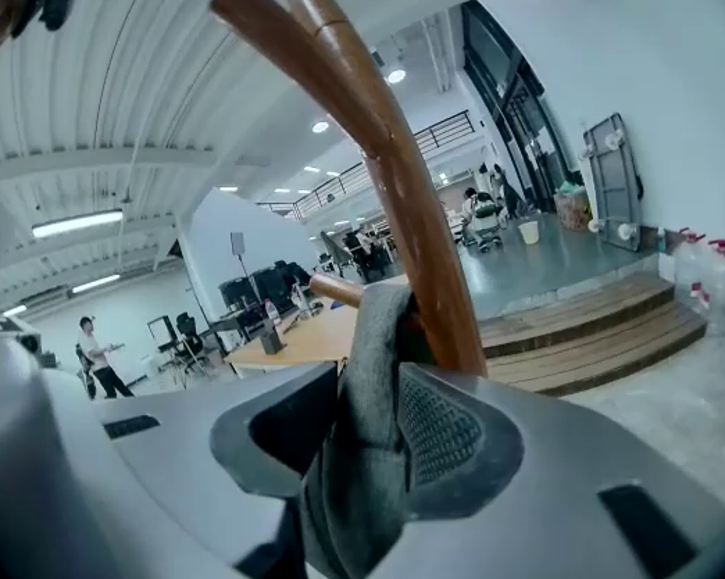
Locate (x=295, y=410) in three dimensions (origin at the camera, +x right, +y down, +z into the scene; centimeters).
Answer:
(-2.5, 4.5, 7.2)

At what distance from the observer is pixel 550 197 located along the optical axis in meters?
2.752

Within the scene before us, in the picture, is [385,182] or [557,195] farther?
[557,195]

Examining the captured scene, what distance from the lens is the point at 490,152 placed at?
412.4 centimetres

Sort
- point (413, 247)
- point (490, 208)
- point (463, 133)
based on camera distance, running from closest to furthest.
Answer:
point (413, 247), point (490, 208), point (463, 133)

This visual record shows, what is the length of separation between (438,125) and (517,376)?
6.317m

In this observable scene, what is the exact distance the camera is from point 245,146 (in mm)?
2014

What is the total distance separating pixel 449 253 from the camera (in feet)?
0.334

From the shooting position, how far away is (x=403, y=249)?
0.384 ft

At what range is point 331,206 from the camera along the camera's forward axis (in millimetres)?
5652

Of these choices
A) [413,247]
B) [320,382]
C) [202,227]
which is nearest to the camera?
[320,382]

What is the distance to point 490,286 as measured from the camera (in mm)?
1875

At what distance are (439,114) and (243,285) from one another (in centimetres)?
661.2

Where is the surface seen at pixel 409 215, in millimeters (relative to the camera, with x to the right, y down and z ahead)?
(25, -40, 108)

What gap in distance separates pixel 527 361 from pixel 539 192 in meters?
3.939

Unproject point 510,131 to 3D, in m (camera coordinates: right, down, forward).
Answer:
(3.020, -3.154, 2.984)

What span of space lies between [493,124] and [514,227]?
2.701 m

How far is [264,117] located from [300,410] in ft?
8.604

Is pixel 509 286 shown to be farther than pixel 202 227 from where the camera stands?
No

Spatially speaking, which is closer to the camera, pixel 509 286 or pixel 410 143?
pixel 410 143

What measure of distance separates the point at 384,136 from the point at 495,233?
3453mm

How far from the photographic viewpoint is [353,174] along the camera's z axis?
5.394 m

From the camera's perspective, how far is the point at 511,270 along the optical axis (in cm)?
192.6
